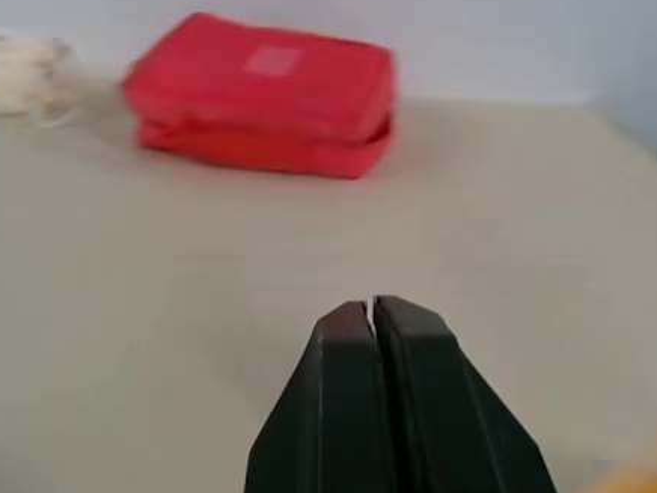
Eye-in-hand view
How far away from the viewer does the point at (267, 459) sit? 6.3 centimeters
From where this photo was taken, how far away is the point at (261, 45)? 59.6 centimeters
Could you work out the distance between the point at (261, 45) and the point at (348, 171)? 17.6 centimeters
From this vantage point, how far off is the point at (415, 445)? 6.2 centimeters
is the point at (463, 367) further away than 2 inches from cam Yes
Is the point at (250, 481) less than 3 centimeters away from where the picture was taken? No
